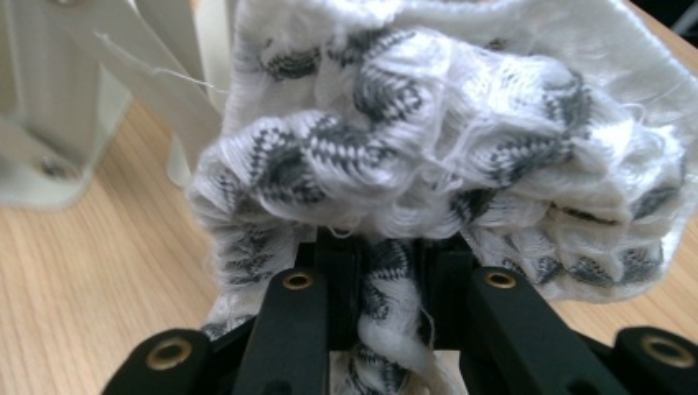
Need depth of the surface at (418, 119) from the camera. Reply in plain English. Answer: About 5.8 cm.
I want to know how far the surface at (575, 326) is from the camera. Reply in plain English. Answer: The depth is 14.7 cm.
Checking: how far is the surface at (316, 91) from my camera right now? Reply in plain English. Answer: I'd estimate 6.6 cm.
How far does the camera sit from the surface at (423, 20)? Reply in plain English. Answer: 6.4 cm.
Tell me the distance from the viewpoint to the surface at (288, 46). Reply in plain English. Answer: The camera is 6.2 cm from the surface at (288, 46).
Not the pixel distance, the real one: how far is the surface at (575, 326) from the surface at (598, 257)? Reply in plain English. Answer: Approximately 8.7 cm.
I'm wondering how far the surface at (288, 46) is from the surface at (423, 20). Reply in plain English. Answer: Approximately 2.5 cm.
What's the camera's distance to the surface at (598, 257)? Reply in plain English. Answer: Depth: 8.0 cm.
